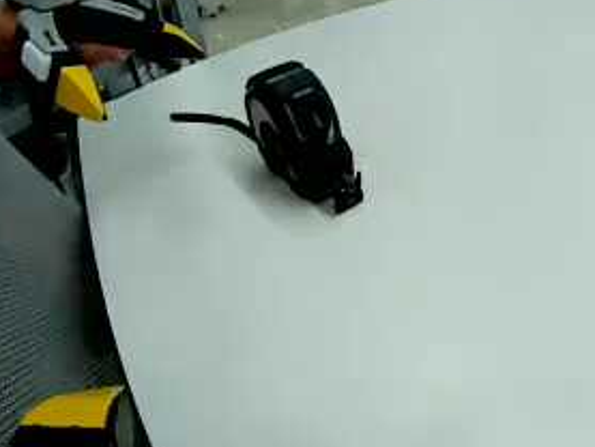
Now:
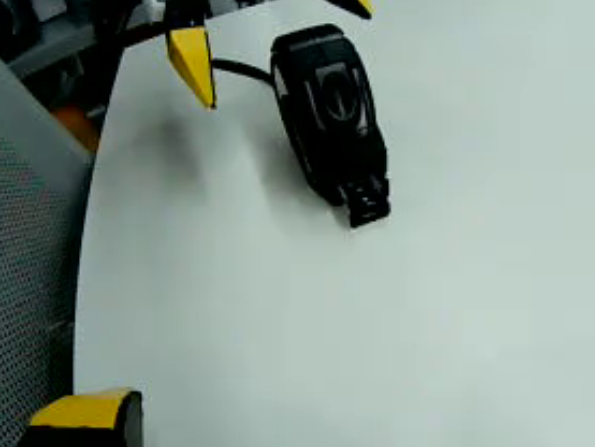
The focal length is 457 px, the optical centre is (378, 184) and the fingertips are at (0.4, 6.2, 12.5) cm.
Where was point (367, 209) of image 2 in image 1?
[349, 196]
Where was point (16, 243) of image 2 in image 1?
[33, 290]
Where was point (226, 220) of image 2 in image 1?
[227, 228]
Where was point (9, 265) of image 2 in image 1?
[32, 309]
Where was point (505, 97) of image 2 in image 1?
[431, 107]
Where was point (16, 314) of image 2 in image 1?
[46, 355]
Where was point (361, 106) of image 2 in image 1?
[329, 119]
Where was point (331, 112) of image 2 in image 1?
[310, 125]
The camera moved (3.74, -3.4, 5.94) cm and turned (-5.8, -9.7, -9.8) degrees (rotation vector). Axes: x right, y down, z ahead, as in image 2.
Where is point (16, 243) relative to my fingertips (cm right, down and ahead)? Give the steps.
Same point in image 1: (33, 290)
Lens distortion: too large to triangulate
Estimated depth ≈ 21.8 cm
Right of the camera ≈ -22.7 cm
Down from the camera ≈ 3.7 cm
From the fingertips = (right, down, depth) - fingertips = (-22.7, 3.7, 21.8) - (0.4, 6.2, 12.5) = (-23.1, -2.5, 9.3) cm
Between the fingers? no
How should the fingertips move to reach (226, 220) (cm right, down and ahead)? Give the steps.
Same point in image 1: (227, 228)
Lens distortion: small
With the camera's turn undone = (227, 228) rotated by (5.8, 9.7, 9.8) degrees = (308, 162)
Disparity in x = 308 - 226 = 82 px
Pixels from centre = 308 - 378 = -70 px
Depth = (focal length * move right - pixels from centre * move ahead) / disparity = (457 * 3.74 - (-70) * 5.94) / 82 = (1709.18 - (-415.8)) / 82 = 2124.98 / 82 = 25.9 cm
Right of the camera ≈ -9.0 cm
Down from the camera ≈ 2.1 cm
From the fingertips = (right, down, depth) - fingertips = (-9.0, 2.1, 25.9) - (0.4, 6.2, 12.5) = (-9.4, -4.1, 13.4) cm
Between the fingers? no
